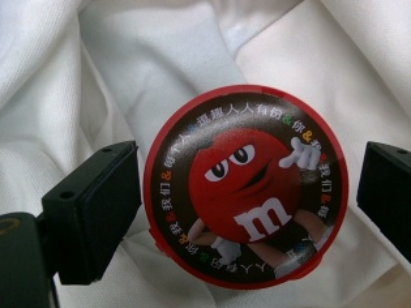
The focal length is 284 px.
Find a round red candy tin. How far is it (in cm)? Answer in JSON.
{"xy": [246, 201], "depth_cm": 8.5}
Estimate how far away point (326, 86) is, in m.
0.161
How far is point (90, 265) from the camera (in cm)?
7.0
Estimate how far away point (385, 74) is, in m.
0.139
